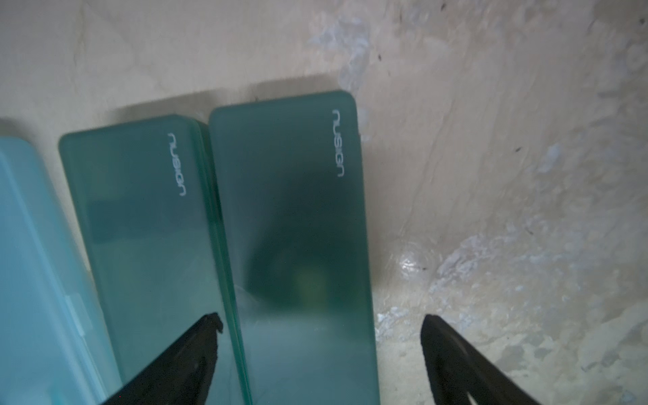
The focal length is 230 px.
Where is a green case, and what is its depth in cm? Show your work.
Location: (287, 145)
Edge pixels: (231, 263), (367, 246)
Span in the image = √((367 − 231)² + (263 − 246)²) = 137 px
True span ≈ 6.9 cm
Distance from the camera = focal length × true span ÷ span in the image = 230 × 6.9 ÷ 137 = 11.6 cm
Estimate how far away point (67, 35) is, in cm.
12.8
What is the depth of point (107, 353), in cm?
14.9
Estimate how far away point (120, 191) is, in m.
0.113
